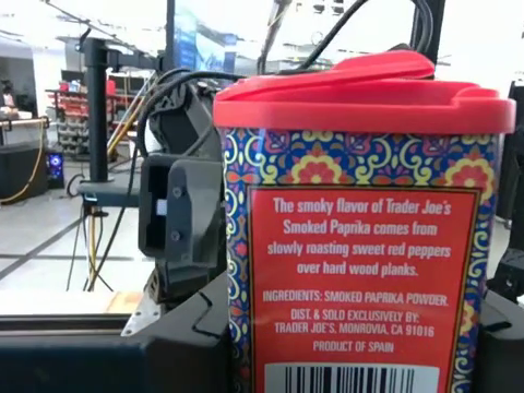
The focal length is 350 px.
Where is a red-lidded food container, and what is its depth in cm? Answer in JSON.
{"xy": [361, 143], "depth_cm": 5.0}
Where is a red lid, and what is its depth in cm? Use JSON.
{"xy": [361, 97], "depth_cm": 5.1}
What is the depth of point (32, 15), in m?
4.228
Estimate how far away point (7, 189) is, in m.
3.889
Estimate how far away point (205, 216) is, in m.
0.191
